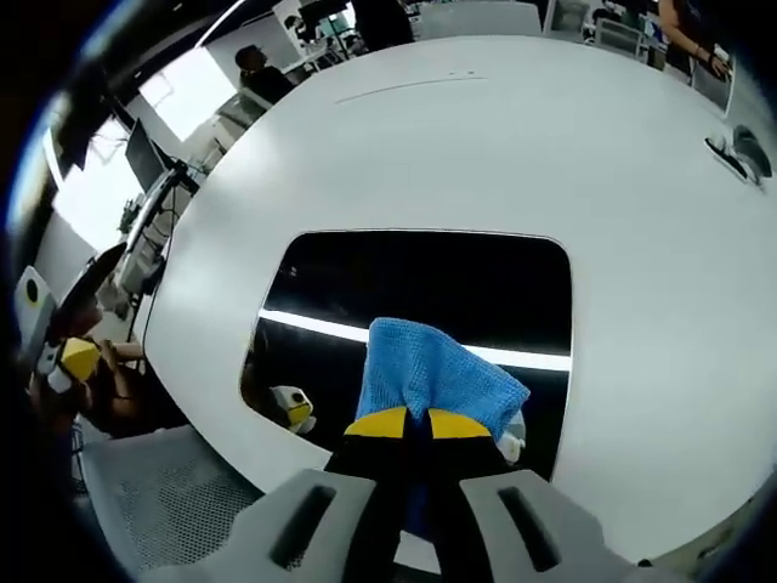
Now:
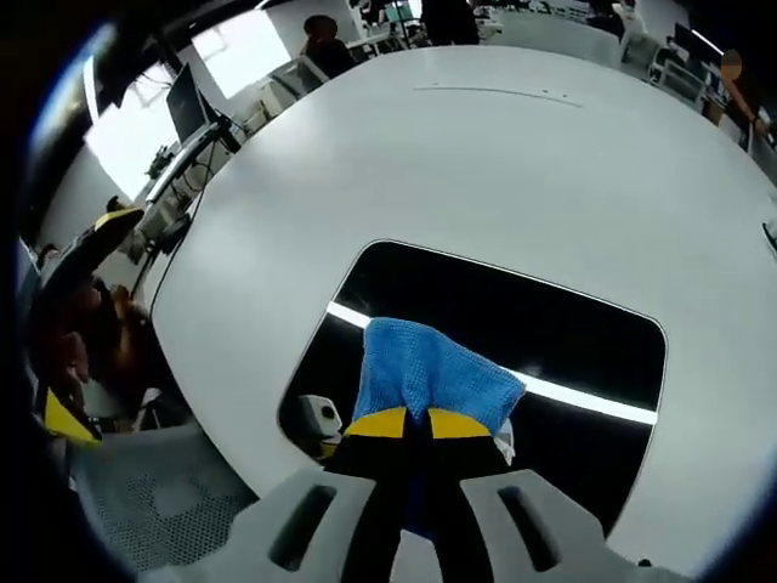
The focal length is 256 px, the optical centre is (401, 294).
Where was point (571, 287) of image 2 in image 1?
[477, 229]
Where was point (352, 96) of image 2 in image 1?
[291, 118]
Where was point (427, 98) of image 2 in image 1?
[353, 106]
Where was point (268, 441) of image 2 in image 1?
[246, 420]
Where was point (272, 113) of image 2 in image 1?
[226, 147]
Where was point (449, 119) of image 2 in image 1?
[370, 120]
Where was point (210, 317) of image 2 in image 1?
[194, 333]
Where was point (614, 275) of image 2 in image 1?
[521, 210]
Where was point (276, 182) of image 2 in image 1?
[233, 210]
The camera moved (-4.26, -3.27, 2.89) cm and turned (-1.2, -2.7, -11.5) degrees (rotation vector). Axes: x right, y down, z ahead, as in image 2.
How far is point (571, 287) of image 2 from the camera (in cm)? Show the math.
Same point in image 1: (477, 229)
Lens distortion: too large to triangulate
Depth ≈ 14.0 cm
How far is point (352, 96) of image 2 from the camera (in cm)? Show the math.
Same point in image 1: (291, 118)
Lens distortion: too large to triangulate
Depth ≈ 43.3 cm
